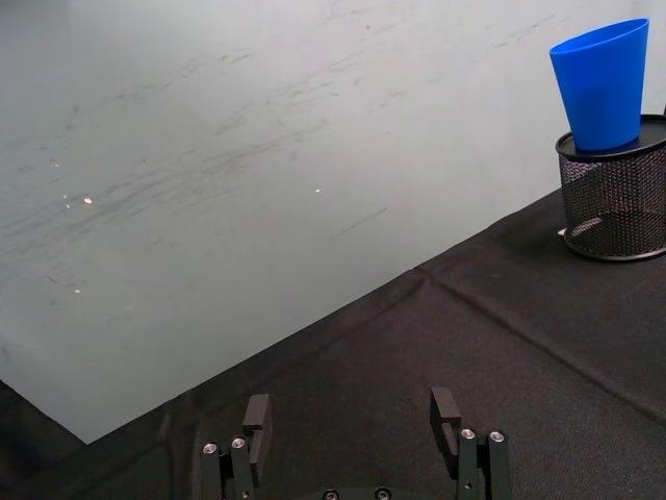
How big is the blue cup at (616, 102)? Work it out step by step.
Real span ≈ 9.6 cm
Edges: (596, 28), (628, 145)
Span in pixels = √((628 − 596)² + (145 − 28)²) = 121 px
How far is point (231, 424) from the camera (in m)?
0.343
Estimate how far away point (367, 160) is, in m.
0.718
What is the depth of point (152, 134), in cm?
59.2
